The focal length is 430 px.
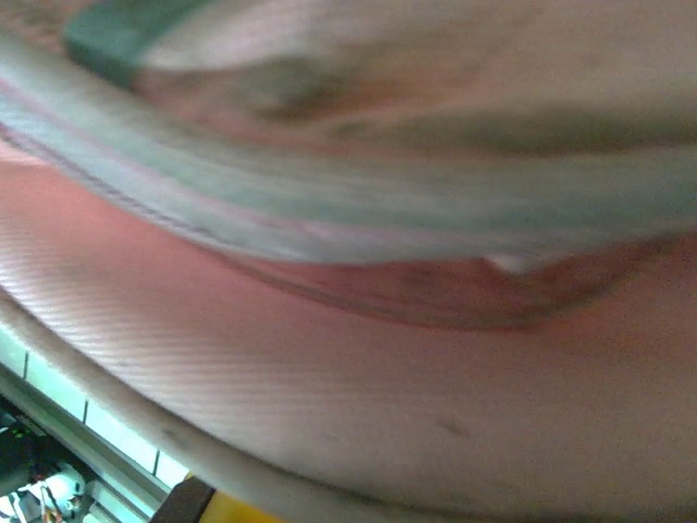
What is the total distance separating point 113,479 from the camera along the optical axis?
1.369ft

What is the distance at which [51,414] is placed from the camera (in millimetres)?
448

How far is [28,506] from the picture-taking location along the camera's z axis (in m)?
0.461

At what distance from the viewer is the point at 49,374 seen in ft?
1.450

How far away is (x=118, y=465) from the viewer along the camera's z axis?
412 mm

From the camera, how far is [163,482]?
38.7 centimetres

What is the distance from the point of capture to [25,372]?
0.462 m

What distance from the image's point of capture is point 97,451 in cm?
42.3
